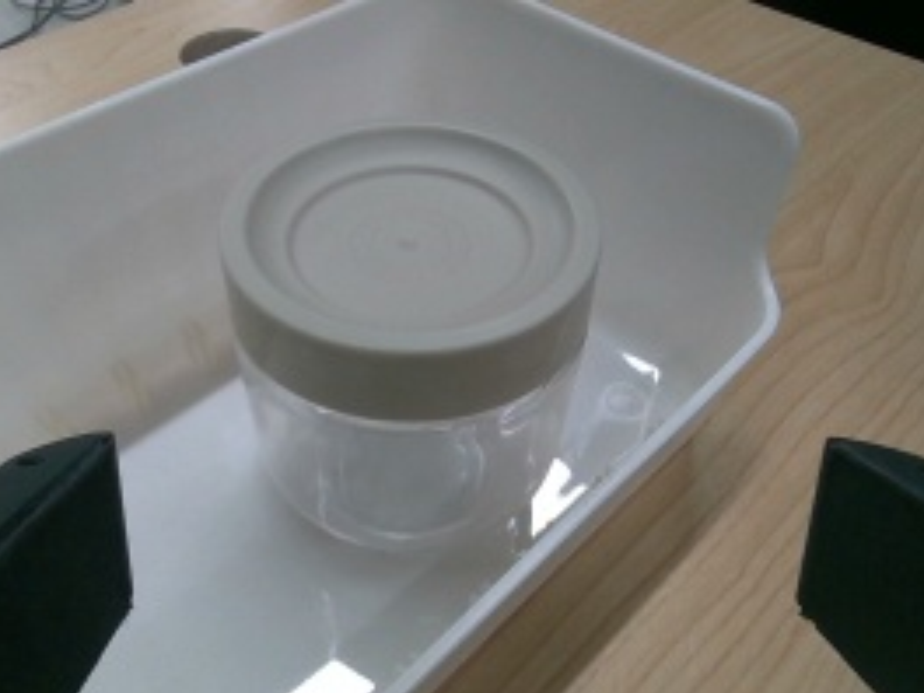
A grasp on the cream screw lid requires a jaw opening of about 3 in.
